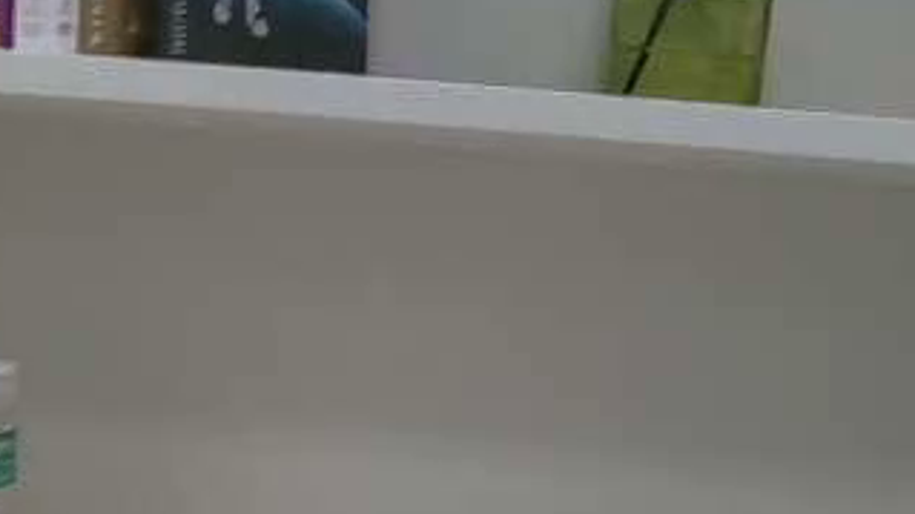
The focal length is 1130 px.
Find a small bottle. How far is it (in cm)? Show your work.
Location: (709, 21)
Edge pixels: (615, 5), (769, 19)
Size in pixels = sqrt((769 - 615)^2 + (19 - 5)^2) = 155 px
True size ≈ 8.7 cm
Depth = focal length * true size / size in pixels = 1130 * 8.7 / 155 = 63.4 cm
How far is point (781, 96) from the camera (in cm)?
68.8
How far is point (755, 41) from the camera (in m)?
0.640
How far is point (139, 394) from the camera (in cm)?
72.9
